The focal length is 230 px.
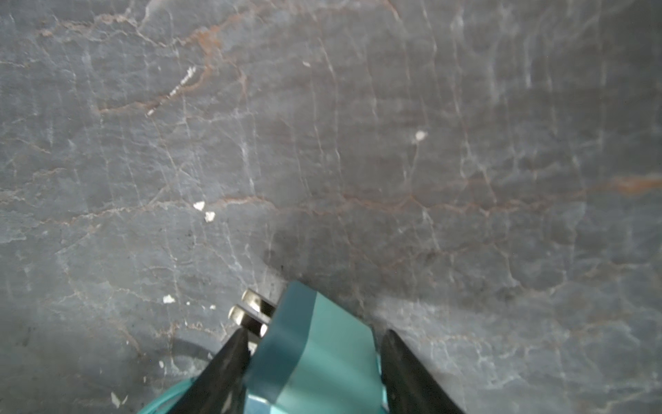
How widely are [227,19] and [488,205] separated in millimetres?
142

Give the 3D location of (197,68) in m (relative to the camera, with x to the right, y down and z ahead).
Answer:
(-0.057, -0.062, 0.111)

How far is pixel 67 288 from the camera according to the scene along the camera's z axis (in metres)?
0.136

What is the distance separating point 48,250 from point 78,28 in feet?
0.378

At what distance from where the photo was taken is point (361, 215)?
11.0 centimetres

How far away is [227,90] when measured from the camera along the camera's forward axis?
0.110 metres

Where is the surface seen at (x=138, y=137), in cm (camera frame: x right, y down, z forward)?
(-9.1, -3.3, 11.9)

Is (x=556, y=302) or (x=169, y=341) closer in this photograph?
(x=556, y=302)

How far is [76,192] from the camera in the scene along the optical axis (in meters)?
0.127

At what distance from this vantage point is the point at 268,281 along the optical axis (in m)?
0.120

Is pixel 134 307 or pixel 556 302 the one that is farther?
pixel 134 307

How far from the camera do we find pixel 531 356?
10.8 centimetres

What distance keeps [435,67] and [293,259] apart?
10.3 cm

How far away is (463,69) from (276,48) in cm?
8.2

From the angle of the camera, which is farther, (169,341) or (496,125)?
(169,341)

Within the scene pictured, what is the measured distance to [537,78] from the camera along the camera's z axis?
0.309 feet

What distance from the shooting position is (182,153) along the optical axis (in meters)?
0.117
